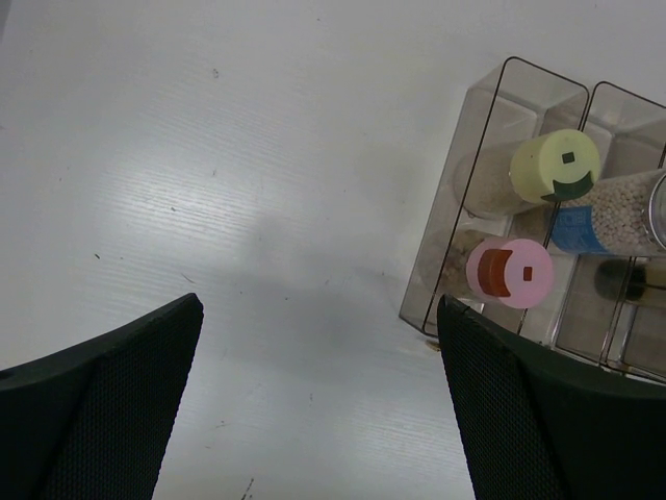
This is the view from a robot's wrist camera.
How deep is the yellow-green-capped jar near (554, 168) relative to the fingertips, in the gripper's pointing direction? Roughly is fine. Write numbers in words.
thirteen centimetres
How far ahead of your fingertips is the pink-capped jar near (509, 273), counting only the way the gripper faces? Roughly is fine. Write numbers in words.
eight centimetres
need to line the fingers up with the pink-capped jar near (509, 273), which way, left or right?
right
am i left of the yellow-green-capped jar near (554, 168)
yes
